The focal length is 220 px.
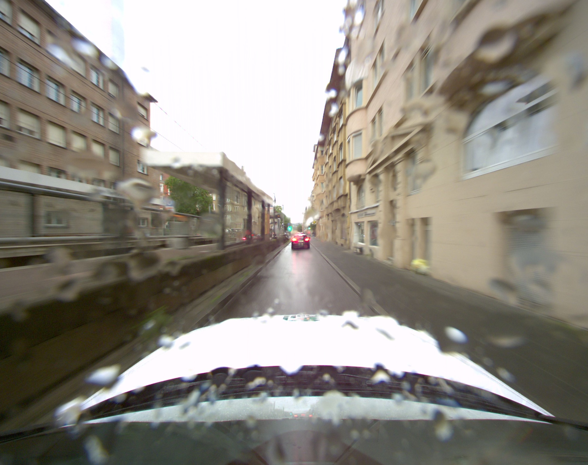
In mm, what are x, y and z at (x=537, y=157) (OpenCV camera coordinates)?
(4339, -1307, 3984)

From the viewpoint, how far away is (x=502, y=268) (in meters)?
4.79

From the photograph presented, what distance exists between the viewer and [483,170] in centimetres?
522

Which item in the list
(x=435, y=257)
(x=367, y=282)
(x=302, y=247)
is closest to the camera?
(x=367, y=282)

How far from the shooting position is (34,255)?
833 cm

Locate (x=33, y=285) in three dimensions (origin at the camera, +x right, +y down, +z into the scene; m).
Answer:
(-2.75, 0.55, 2.28)

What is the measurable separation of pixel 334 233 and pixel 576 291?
22.9 metres

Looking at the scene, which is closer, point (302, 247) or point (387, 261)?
point (387, 261)

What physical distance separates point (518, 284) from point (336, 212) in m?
21.2

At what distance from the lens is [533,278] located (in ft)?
13.9

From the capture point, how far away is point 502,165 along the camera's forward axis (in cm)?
471

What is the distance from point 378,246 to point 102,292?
35.7 ft

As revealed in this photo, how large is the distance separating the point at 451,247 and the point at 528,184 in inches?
96.7

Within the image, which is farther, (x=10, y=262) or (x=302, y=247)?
(x=302, y=247)

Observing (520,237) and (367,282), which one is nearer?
(520,237)

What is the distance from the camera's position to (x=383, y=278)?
6.91 metres

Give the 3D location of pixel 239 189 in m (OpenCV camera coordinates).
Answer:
(-2.26, -1.59, 8.49)

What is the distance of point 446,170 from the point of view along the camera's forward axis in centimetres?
633

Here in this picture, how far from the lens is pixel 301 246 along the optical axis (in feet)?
66.3

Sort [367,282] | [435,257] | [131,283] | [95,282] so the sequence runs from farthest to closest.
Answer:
[435,257] → [367,282] → [131,283] → [95,282]

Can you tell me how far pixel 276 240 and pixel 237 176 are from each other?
11647 millimetres

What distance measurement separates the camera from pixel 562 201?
11.7 feet

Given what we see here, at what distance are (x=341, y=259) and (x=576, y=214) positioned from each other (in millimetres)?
8646
